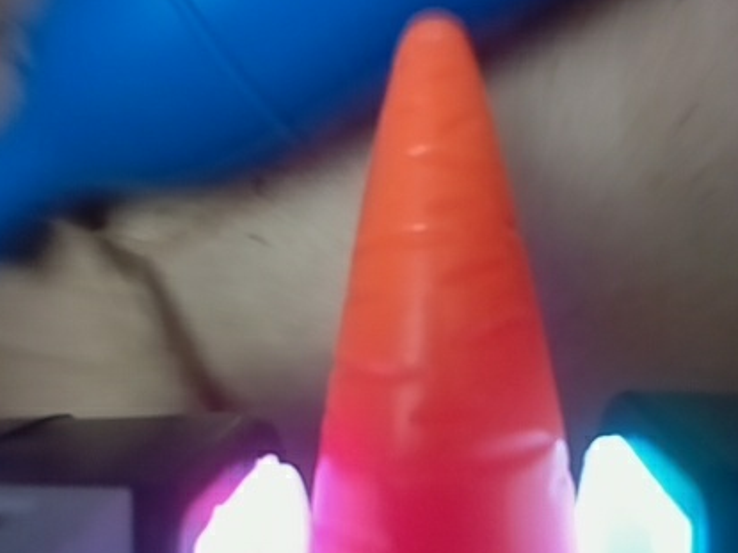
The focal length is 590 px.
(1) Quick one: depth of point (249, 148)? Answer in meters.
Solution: 0.068
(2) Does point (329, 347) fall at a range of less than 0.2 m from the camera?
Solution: yep
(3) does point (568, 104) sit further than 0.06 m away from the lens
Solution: yep
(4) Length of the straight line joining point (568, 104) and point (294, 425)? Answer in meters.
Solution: 0.063
